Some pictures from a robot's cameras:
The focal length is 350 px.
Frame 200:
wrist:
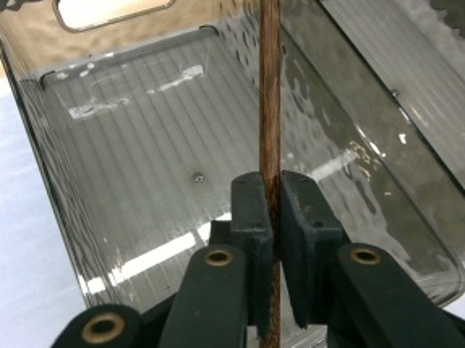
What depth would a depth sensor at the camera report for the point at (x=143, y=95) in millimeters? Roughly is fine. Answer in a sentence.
The estimated depth of the point at (x=143, y=95) from the camera is 270 mm.
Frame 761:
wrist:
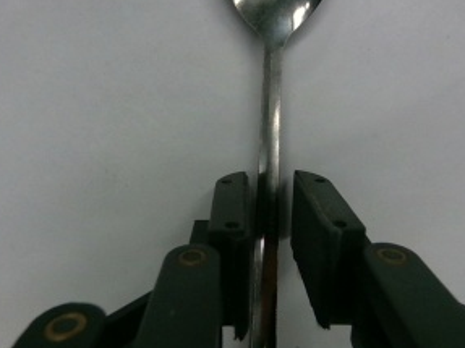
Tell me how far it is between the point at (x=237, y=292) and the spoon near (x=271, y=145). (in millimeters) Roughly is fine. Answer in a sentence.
The distance of the point at (x=237, y=292) from the spoon near (x=271, y=145) is about 49 mm.
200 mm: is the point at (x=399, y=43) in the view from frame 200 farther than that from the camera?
Yes.
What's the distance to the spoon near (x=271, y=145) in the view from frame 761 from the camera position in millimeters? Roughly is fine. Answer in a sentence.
The distance from the camera to the spoon near (x=271, y=145) in the view from frame 761 is 107 mm.
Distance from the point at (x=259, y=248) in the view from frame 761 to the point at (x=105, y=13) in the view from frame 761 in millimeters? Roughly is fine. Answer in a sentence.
The distance of the point at (x=105, y=13) in the view from frame 761 from the point at (x=259, y=248) in the view from frame 761 is about 80 mm.
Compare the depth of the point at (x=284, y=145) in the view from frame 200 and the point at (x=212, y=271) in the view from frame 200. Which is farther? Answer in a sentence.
Of the point at (x=284, y=145) in the view from frame 200 and the point at (x=212, y=271) in the view from frame 200, the one sitting further away is the point at (x=284, y=145) in the view from frame 200.
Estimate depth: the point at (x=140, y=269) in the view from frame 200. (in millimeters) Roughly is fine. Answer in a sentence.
Relative to the camera, the point at (x=140, y=269) in the view from frame 200 sits at a depth of 217 mm.
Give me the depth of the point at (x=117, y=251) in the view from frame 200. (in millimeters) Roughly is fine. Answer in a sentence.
The point at (x=117, y=251) in the view from frame 200 appears at a camera distance of 220 mm.
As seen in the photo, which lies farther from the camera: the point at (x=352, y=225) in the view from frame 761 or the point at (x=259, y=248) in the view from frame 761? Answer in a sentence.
Comparing the point at (x=352, y=225) in the view from frame 761 with the point at (x=259, y=248) in the view from frame 761, the object at greater depth is the point at (x=259, y=248) in the view from frame 761.
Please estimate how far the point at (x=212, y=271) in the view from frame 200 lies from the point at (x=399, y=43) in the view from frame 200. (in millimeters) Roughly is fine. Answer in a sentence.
The straight-line distance between the point at (x=212, y=271) in the view from frame 200 and the point at (x=399, y=43) in the view from frame 200 is 332 mm.
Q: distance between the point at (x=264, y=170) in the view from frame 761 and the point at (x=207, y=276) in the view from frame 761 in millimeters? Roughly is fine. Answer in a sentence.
The estimated distance from the point at (x=207, y=276) in the view from frame 761 to the point at (x=264, y=170) in the view from frame 761 is 48 mm.
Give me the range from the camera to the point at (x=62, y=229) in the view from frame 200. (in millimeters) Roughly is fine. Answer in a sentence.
The point at (x=62, y=229) in the view from frame 200 lies at roughly 151 mm from the camera.
